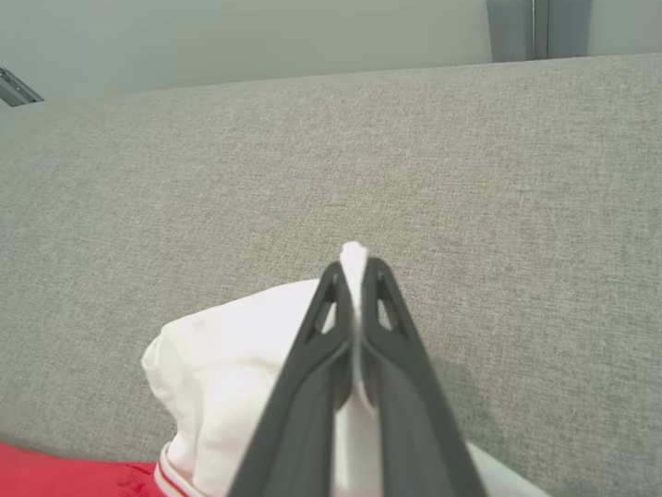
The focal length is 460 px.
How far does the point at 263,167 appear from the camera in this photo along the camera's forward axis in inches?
11.01

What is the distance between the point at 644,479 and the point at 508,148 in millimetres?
150

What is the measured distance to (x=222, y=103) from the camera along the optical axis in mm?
348

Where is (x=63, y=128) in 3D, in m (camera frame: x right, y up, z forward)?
(-0.245, 0.110, 0.416)

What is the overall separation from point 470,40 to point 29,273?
0.520 m

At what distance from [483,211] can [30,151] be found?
40.1cm

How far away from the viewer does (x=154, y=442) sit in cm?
21.1

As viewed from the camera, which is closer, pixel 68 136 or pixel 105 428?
pixel 105 428

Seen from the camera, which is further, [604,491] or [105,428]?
[105,428]

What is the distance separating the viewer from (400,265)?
0.209 m

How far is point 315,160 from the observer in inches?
10.54

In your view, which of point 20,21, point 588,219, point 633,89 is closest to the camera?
point 588,219

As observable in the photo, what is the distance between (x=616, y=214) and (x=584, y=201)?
13 millimetres

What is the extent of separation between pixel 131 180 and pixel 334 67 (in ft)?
1.354

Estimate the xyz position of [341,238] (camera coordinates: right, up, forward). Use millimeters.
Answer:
(6, 5, 229)

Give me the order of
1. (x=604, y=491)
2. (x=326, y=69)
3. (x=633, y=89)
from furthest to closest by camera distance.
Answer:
(x=326, y=69) → (x=633, y=89) → (x=604, y=491)

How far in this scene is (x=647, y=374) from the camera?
15.4 centimetres

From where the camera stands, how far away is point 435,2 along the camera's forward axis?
515 mm

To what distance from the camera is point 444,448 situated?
6.1cm

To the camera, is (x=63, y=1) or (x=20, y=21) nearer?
(x=63, y=1)

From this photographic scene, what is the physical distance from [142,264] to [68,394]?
0.078 m

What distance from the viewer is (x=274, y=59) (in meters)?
0.672

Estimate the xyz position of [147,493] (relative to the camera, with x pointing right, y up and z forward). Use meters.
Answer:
(-0.074, -0.099, 0.186)
